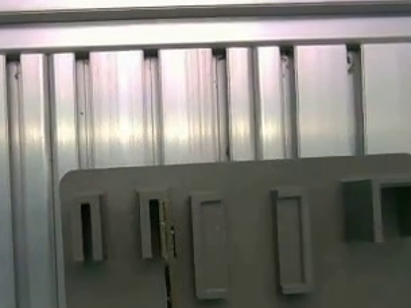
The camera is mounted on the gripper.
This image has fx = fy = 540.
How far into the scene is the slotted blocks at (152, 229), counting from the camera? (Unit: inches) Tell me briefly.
About 11.3 inches.
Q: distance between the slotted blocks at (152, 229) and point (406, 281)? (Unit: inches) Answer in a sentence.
I get 5.9 inches.
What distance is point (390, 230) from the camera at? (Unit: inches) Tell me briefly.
Looks like 12.5 inches.
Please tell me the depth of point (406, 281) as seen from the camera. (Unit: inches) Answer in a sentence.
The camera is 12.4 inches from point (406, 281).
